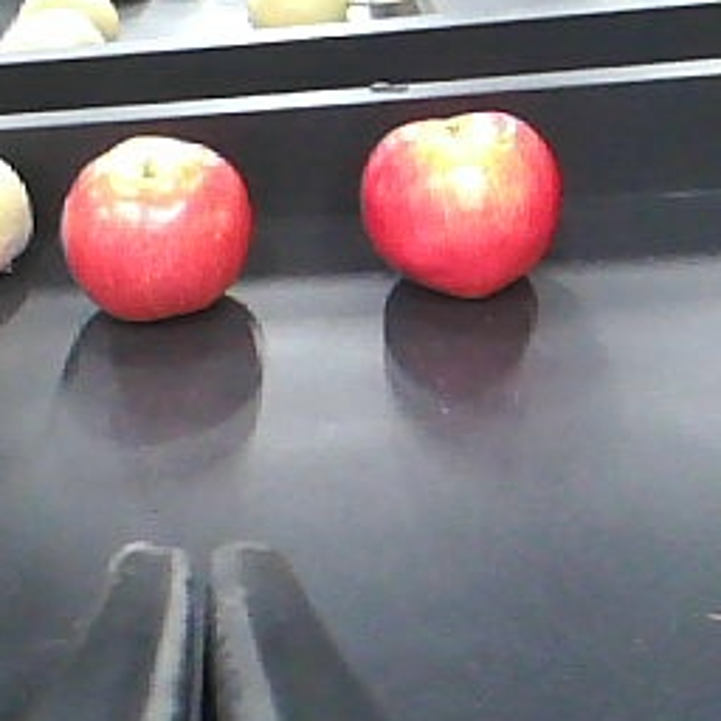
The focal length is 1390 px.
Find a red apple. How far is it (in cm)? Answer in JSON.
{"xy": [156, 226], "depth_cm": 68.1}
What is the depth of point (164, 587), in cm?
10.7
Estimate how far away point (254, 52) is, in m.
0.890
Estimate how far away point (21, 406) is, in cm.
66.6
